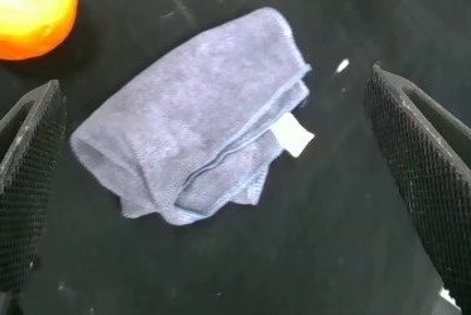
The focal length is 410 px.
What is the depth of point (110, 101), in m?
0.268
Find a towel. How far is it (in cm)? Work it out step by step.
Pixel: (196, 129)
Opposite edges: (159, 60), (259, 193)
Size in pixels = √((259 - 159)² + (193 - 60)²) = 166 px
True size ≈ 11.9 cm
Distance = focal length × true size / size in pixels = 410 × 11.9 / 166 = 29.4 cm
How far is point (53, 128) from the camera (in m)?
0.112
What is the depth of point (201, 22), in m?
0.327
